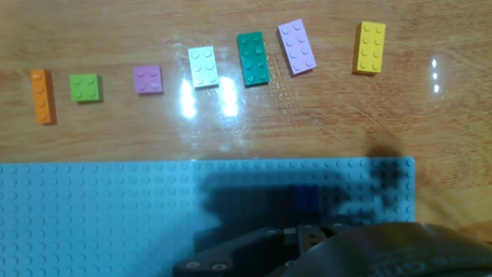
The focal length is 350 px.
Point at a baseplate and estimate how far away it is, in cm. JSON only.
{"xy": [104, 219], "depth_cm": 21.9}
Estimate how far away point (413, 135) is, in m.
0.242
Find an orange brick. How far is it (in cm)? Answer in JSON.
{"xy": [40, 75], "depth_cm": 20.9}
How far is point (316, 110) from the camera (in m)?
0.235
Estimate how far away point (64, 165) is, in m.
0.216
